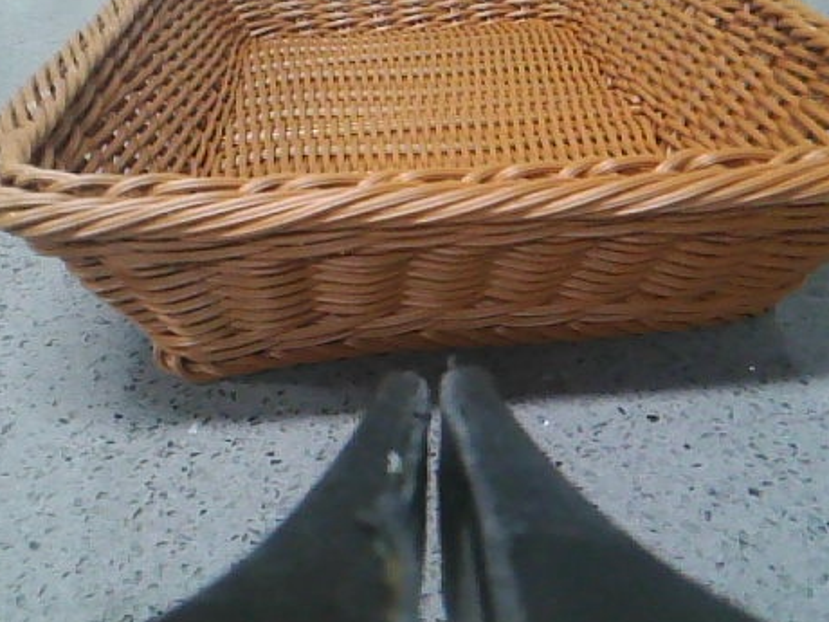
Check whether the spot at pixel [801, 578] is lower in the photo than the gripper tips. Yes.
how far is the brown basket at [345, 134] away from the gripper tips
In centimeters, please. Around 24.9 centimeters to the brown basket at [345, 134].
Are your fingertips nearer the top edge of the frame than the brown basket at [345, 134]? No.
